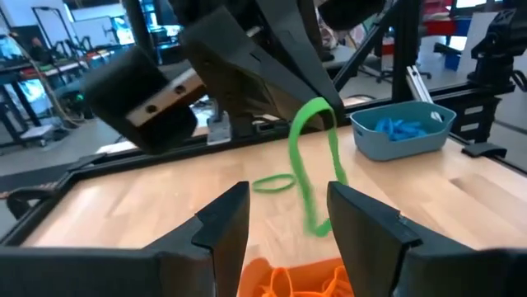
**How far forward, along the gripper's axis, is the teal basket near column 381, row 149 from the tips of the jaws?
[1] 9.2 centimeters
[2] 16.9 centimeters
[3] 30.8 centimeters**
[3] 30.8 centimeters

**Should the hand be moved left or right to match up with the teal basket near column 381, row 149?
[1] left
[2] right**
[2] right

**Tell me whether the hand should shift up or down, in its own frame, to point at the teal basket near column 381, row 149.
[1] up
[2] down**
[2] down

